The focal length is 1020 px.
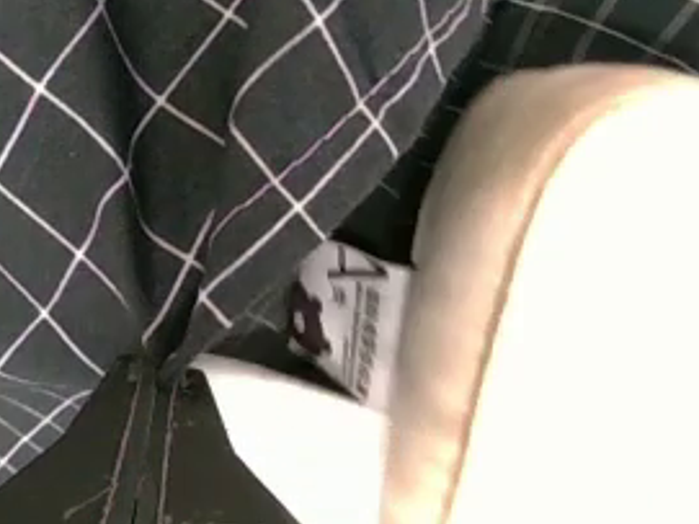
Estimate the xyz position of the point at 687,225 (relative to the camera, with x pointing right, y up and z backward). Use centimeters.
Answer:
(6.2, 0.7, -20.1)

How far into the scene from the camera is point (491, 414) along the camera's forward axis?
19.5 cm

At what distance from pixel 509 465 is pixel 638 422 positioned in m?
0.03

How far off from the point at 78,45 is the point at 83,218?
29 millimetres

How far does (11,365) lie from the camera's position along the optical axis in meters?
0.18

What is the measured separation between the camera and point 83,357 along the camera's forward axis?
0.579 ft

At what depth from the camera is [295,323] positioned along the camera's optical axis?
21.0 cm

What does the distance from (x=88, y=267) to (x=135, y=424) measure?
68mm

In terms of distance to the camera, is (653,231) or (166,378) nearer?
(166,378)

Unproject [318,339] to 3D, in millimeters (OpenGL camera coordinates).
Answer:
(-7, -16, -210)

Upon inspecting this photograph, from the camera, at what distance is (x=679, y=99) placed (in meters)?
0.19

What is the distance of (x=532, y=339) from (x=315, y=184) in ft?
0.17

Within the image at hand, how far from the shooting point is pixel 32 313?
17.6cm

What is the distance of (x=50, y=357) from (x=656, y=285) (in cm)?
11.5

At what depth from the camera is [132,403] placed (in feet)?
0.39

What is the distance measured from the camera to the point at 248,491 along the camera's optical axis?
9.3cm

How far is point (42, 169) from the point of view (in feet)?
0.55

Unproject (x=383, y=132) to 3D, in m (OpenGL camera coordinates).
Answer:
(0.005, 0.022, -0.178)

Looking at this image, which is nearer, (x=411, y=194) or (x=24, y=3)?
(x=24, y=3)

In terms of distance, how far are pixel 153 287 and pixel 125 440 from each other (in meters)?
0.07
